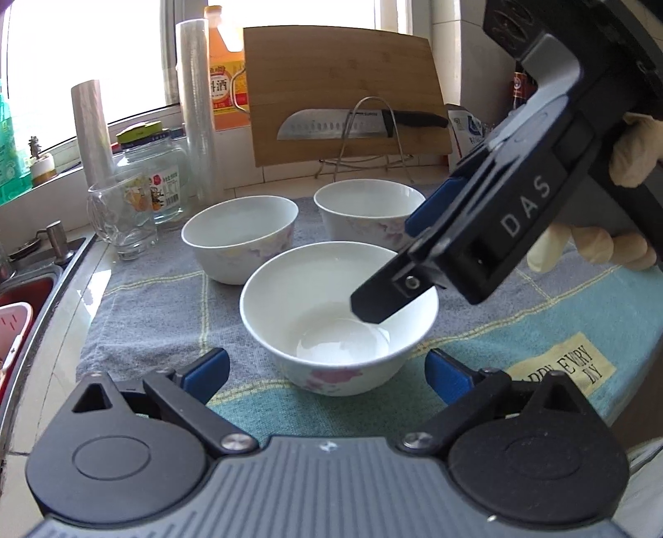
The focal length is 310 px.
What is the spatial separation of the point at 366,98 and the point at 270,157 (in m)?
0.173

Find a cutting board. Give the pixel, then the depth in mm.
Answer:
[344, 91], 432 mm

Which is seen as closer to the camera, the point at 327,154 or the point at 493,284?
the point at 493,284

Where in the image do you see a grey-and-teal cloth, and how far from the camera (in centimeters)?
(158,298), 25.9 centimeters

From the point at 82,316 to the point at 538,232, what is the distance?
353 mm

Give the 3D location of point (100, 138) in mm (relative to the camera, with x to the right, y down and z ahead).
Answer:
(-340, -209, 333)

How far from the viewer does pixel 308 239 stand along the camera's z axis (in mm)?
334

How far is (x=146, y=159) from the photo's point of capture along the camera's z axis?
352 mm

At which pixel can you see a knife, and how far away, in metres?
(356, 124), 0.442 metres

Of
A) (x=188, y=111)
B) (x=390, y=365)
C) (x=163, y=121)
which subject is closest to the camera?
(x=390, y=365)

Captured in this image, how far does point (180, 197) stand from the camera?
0.412 metres

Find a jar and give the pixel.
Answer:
(156, 178)

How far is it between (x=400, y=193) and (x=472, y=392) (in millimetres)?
281

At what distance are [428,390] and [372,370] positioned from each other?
0.066 meters

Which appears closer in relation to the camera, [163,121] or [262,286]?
[262,286]

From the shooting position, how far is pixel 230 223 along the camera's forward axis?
30.7cm

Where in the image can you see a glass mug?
(122,219)

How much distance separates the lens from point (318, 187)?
1.613 ft

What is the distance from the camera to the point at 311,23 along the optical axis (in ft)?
1.691

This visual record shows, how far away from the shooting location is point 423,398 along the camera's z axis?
17.5 cm

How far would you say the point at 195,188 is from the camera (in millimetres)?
440

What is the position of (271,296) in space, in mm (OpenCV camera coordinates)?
(-37, 12, 197)
